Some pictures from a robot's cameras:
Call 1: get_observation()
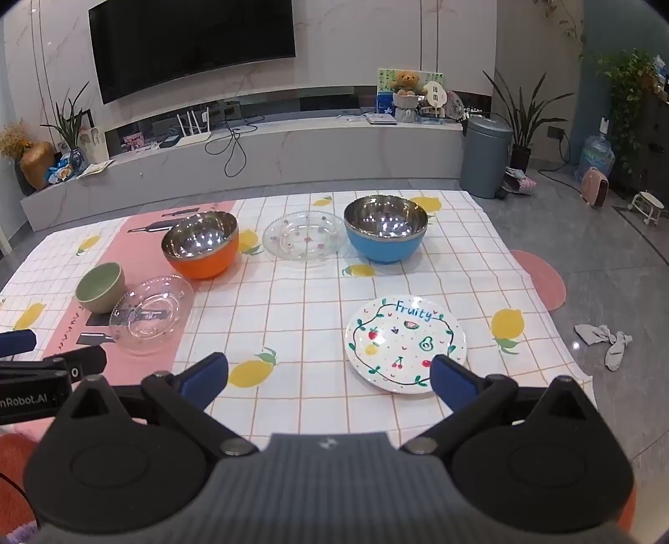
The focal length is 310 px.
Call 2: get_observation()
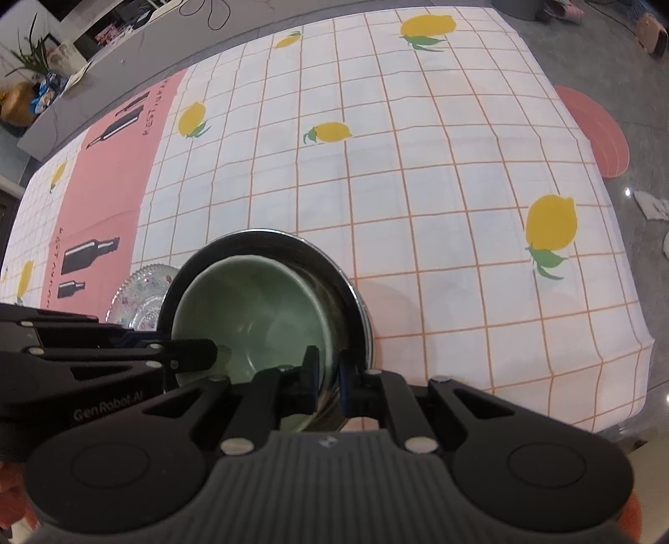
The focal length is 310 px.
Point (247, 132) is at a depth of 33.2 cm.
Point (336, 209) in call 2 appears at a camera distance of 27.6 cm.
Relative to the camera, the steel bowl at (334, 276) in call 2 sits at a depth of 14.1 cm.
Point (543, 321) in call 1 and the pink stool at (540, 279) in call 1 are 46.7 cm apart.
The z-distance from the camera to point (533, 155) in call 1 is 180.8 cm.
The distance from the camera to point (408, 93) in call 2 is 29.2 cm.
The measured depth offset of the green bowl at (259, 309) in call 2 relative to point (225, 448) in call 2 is 11.4 cm.
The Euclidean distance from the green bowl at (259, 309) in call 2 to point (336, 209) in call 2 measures 14.2 cm.
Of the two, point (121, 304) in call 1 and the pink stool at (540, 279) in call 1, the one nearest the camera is point (121, 304) in call 1.
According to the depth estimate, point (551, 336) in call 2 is 20.2 cm from the camera.
